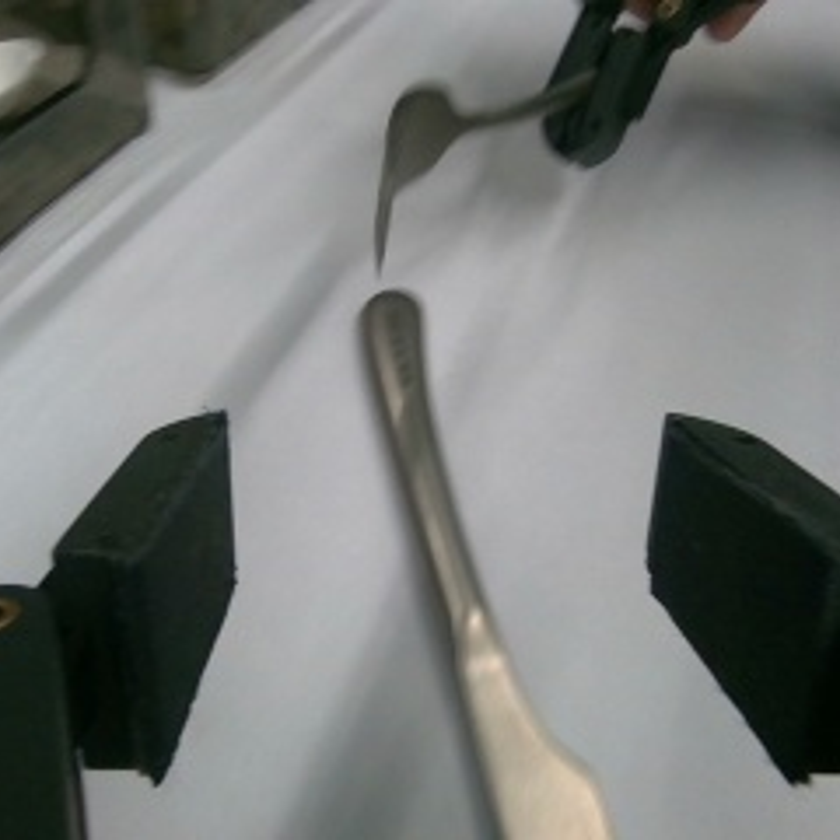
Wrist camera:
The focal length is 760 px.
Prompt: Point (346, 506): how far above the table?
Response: approximately 0.0 inches

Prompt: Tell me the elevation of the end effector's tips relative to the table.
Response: approximately 2.5 inches

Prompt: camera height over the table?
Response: approximately 6.1 inches

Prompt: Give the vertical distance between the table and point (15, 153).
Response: approximately 1.0 inches

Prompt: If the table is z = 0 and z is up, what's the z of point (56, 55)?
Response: approximately 1.4 inches

